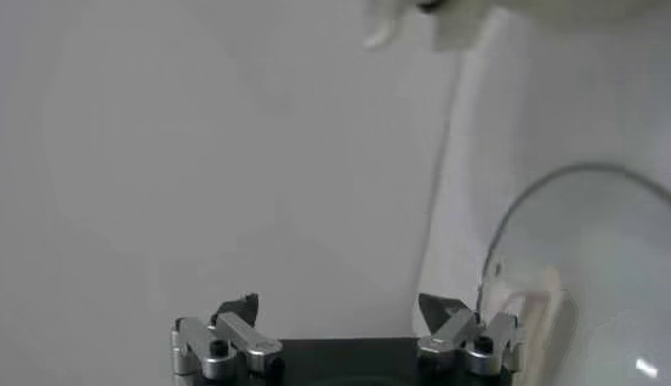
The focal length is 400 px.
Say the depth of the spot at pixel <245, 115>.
630 mm
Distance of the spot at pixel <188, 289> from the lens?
675 mm
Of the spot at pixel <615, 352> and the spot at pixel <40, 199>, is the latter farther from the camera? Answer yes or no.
yes
